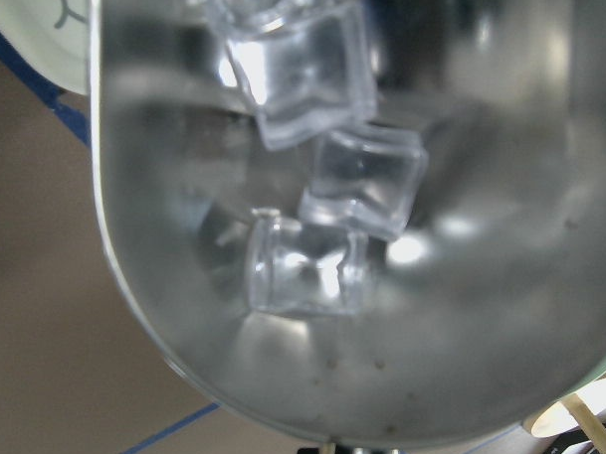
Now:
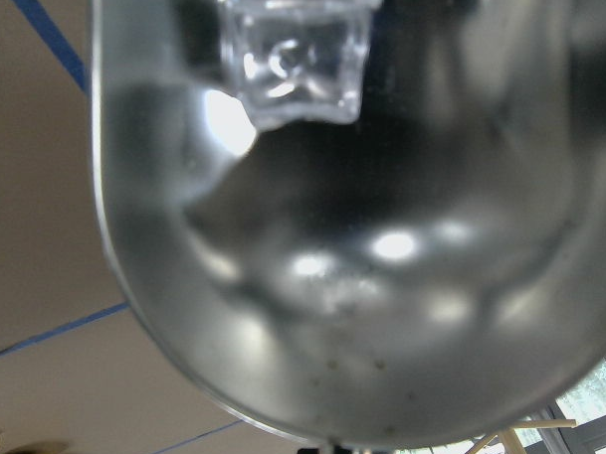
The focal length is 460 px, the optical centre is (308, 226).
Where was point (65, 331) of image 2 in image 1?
[150, 444]
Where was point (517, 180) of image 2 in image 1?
out of view
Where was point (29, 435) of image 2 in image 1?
out of view
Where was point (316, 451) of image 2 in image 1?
on the gripper
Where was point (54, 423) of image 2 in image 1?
out of view
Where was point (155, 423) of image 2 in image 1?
out of view
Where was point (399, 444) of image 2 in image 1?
on the gripper
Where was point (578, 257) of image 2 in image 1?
out of view
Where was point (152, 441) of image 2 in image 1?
out of view
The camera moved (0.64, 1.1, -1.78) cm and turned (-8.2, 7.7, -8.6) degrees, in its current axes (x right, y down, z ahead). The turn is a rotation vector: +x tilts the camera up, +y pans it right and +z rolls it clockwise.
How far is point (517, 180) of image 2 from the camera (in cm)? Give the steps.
In image 1: out of view, so can't triangulate
Estimated depth ≈ 18.0 cm
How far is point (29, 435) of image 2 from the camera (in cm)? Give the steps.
In image 1: out of view, so can't triangulate
Estimated depth ≈ 54.5 cm
